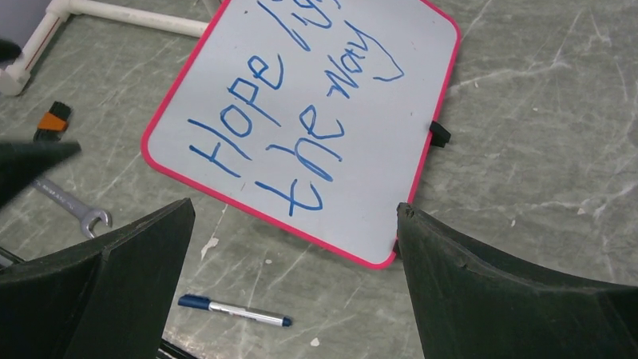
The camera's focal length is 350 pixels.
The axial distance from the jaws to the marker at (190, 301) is 6.3 cm.
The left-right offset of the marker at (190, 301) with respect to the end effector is 13.6 cm to the left.
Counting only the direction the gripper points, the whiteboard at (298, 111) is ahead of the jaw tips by 19.6 cm.
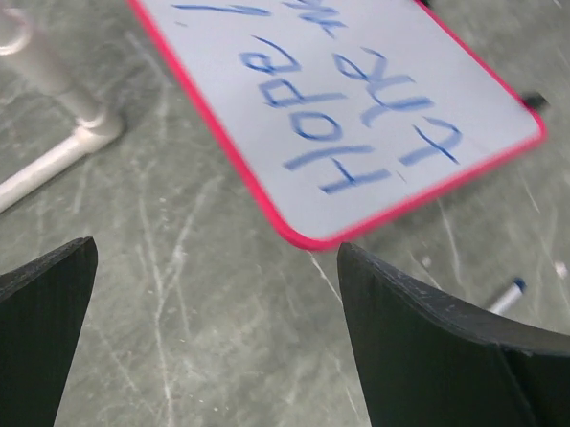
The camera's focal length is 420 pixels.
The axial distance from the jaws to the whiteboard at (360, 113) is 15.0 cm.
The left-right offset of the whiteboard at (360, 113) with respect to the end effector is 9.3 cm to the right.
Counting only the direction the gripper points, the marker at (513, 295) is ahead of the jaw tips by 7.9 cm.
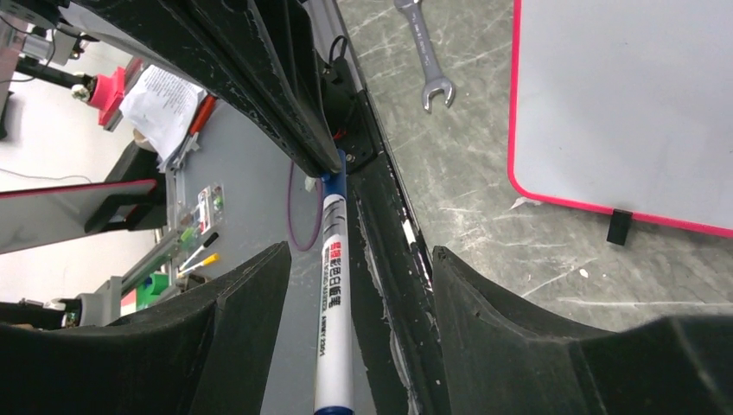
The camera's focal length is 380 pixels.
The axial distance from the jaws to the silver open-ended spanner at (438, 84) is 33.2 cm.
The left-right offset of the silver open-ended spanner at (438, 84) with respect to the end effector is 8.5 cm to the right.
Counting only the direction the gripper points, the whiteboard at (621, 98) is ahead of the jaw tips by 15.5 cm.
